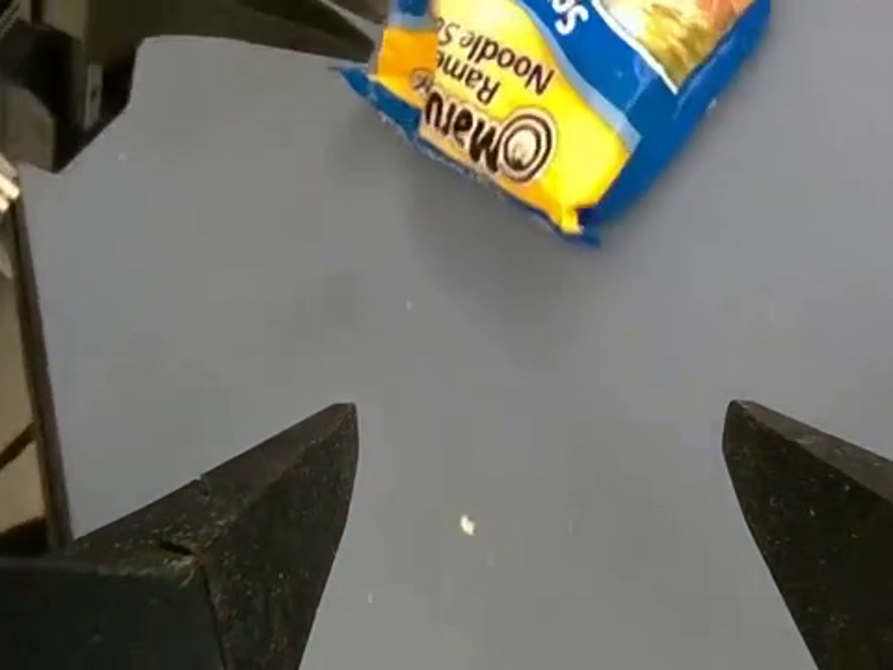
Query: What's the approach distance from the fingertips to the packet near (557, 103), in millimeters?
Result: 90 millimetres
Query: The packet near (557, 103): does the gripper go up or down in its camera picture to point straight at it?
Result: up
